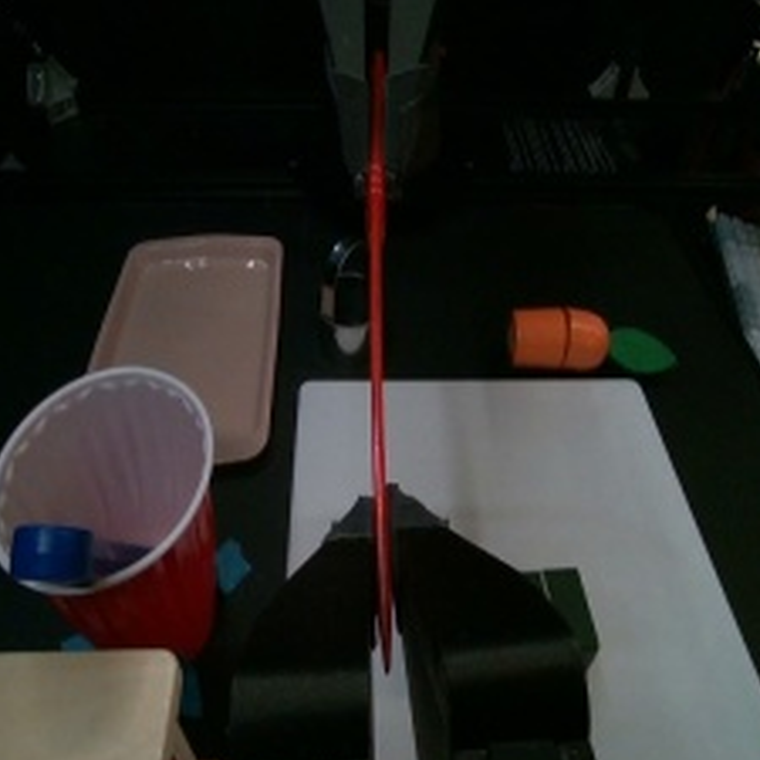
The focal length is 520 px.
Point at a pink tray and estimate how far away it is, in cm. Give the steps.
Location: (204, 315)
Endpoints: (98, 337), (276, 354)
Apparent size = √((276 - 98)² + (354 - 337)²) = 179 px
Physical size ≈ 16.5 cm
Distance from the camera = focal length × physical size / apparent size = 520 × 16.5 / 179 = 47.9 cm
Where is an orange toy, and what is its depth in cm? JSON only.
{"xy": [552, 336], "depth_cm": 43.2}
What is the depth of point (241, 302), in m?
0.509
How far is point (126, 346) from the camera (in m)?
0.477
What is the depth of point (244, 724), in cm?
7.1
